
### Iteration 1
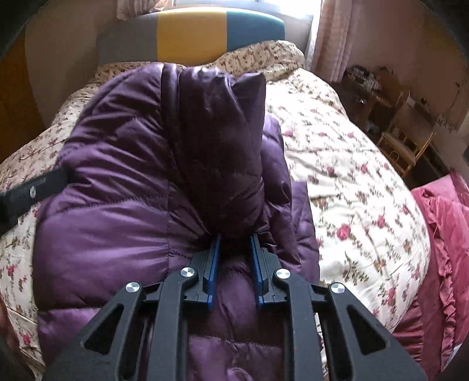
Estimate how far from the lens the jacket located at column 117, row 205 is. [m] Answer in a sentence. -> Looking through the camera, the jacket located at column 117, row 205 is about 0.095 m away.
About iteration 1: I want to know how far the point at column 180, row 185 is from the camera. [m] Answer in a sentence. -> The point at column 180, row 185 has a depth from the camera of 0.115 m.

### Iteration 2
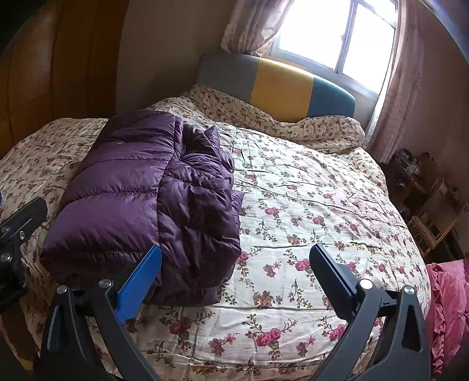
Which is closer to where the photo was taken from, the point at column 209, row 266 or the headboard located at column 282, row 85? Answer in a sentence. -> Between the point at column 209, row 266 and the headboard located at column 282, row 85, the one closer to the camera is the point at column 209, row 266.
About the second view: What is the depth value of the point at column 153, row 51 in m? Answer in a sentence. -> The distance from the camera to the point at column 153, row 51 is 1.017 m.
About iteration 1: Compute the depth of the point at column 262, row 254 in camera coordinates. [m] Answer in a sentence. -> From the lens, the point at column 262, row 254 is about 0.095 m away.
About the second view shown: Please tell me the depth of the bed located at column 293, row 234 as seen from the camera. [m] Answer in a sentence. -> The bed located at column 293, row 234 has a depth from the camera of 0.294 m.
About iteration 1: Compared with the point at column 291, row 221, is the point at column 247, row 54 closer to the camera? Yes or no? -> no
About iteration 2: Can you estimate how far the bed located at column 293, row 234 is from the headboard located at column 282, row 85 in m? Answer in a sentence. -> Taking depth into account, the headboard located at column 282, row 85 and the bed located at column 293, row 234 are 1.021 m apart.
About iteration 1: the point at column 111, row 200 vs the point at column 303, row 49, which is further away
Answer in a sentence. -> Between the point at column 111, row 200 and the point at column 303, row 49, the object deeper in the scene is the point at column 303, row 49.
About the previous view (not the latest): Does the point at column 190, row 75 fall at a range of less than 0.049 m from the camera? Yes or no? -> no
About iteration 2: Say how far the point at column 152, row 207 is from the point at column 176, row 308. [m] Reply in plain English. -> Straight-line distance, the point at column 152, row 207 to the point at column 176, row 308: 0.114 m.
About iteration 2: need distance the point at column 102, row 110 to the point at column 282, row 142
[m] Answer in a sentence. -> The Euclidean distance from the point at column 102, row 110 to the point at column 282, row 142 measures 1.585 m.
